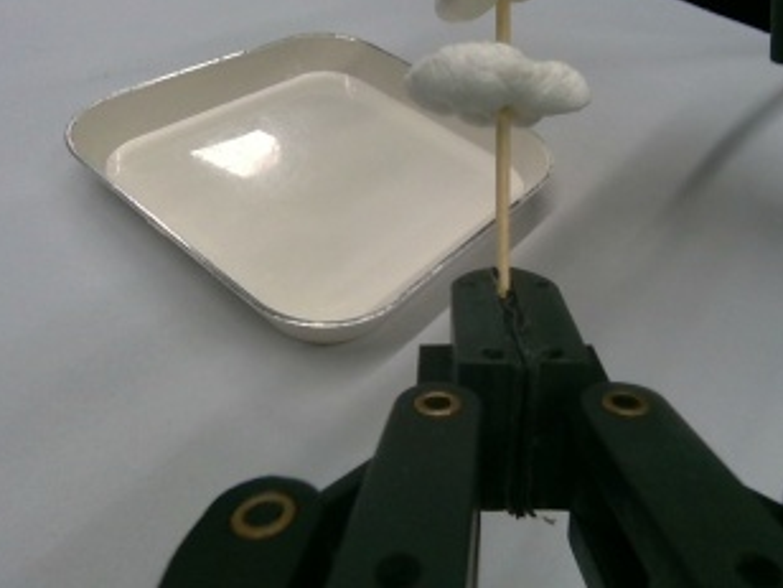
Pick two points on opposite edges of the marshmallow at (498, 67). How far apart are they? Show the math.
True size ≈ 1.2 cm
Edge pixels: (498, 44), (498, 110)
Apparent size = 110 - 44 = 66 px
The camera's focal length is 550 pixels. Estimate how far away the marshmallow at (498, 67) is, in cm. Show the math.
Depth = focal length * true size / apparent size = 550 * 1.2 / 66 = 10.0 cm
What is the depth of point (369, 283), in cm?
19.6
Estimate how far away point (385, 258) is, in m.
0.20
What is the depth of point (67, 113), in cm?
23.5
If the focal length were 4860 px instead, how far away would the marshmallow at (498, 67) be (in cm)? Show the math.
Depth = focal length * true size / apparent size = 4860 * 1.2 / 66 = 88.4 cm
